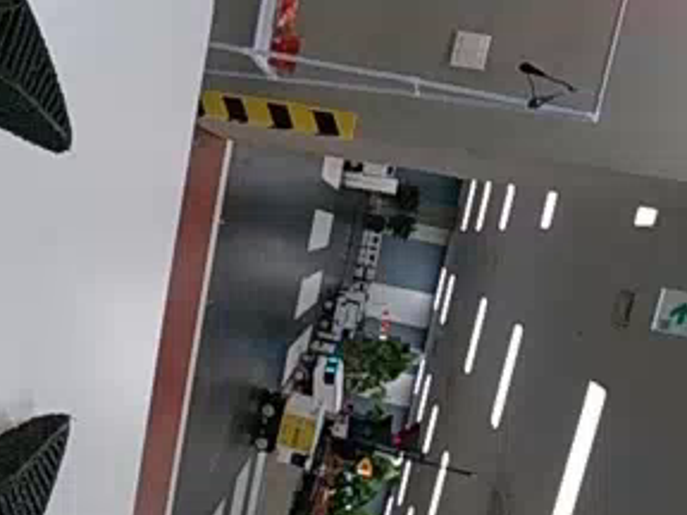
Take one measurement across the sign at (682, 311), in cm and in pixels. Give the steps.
True size ≈ 20.5 cm
Opposite edges: (678, 334), (686, 294)
Size in the image = √((686 - 678)² + (334 - 294)²) = 41 px
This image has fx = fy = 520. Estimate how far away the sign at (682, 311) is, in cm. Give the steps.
Distance from the camera = focal length · true size / size in the image = 520 · 20.5 / 41 = 260.0 cm
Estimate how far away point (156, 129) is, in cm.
46.9
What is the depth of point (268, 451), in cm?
568.9
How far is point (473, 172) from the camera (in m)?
2.391
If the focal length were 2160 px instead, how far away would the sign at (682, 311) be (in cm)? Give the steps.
Distance from the camera = focal length · true size / size in the image = 2160 · 20.5 / 41 = 1080.0 cm
